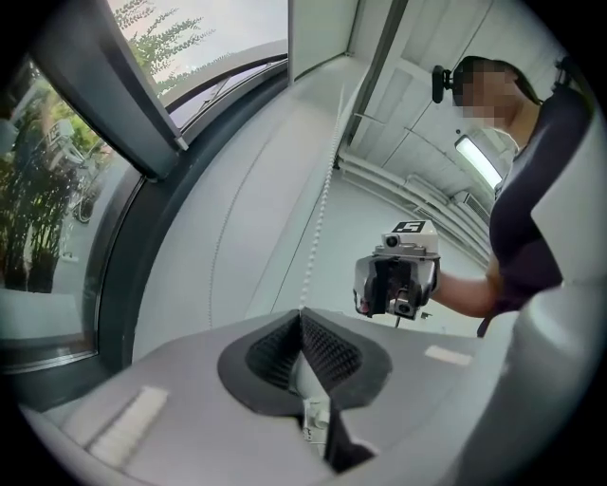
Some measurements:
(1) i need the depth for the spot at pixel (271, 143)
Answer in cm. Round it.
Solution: 29 cm
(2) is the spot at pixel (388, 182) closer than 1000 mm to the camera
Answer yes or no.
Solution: no
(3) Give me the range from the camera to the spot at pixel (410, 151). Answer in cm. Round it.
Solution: 144 cm
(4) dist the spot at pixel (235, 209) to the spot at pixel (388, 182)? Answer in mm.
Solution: 2151 mm
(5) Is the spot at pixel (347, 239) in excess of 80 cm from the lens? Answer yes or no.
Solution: yes
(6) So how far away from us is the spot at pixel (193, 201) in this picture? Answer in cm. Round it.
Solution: 25 cm
